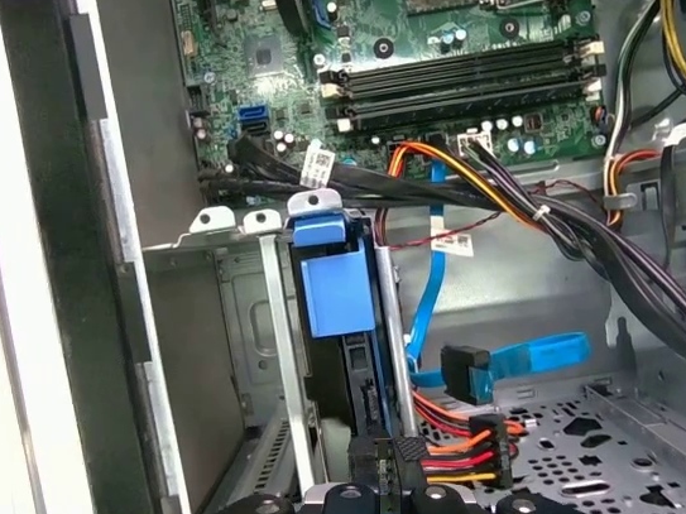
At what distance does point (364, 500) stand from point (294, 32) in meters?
0.238

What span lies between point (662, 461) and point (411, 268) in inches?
6.56

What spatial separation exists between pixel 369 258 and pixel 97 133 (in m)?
0.094

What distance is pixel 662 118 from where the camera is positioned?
29.9 cm

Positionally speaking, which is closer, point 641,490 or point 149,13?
point 641,490

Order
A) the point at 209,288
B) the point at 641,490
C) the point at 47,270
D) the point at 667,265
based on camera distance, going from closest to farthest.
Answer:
the point at 47,270, the point at 641,490, the point at 667,265, the point at 209,288

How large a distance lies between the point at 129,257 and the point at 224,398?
6.00 inches

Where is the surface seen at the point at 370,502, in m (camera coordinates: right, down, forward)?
(0.006, 0.053, 0.106)

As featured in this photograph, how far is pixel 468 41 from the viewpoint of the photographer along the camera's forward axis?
0.970 ft

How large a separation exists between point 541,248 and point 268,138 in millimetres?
184

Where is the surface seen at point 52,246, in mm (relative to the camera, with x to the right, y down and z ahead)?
(-87, -3, 151)

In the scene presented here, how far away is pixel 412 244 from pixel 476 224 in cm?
4.4

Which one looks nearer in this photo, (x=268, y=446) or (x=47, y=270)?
(x=47, y=270)

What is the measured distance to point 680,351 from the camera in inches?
7.67

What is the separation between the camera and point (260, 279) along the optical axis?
0.319 m

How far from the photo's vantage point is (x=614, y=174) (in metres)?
0.278

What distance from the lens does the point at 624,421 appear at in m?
0.259

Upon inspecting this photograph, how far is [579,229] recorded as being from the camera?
24.3cm

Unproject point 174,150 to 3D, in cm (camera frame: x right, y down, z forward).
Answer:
(-8.7, -5.5, 26.2)

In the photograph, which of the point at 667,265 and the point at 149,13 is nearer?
the point at 667,265

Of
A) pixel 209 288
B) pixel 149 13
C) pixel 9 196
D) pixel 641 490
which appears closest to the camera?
pixel 641 490

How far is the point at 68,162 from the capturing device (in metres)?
0.150

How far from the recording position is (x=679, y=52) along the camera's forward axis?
26.5 centimetres
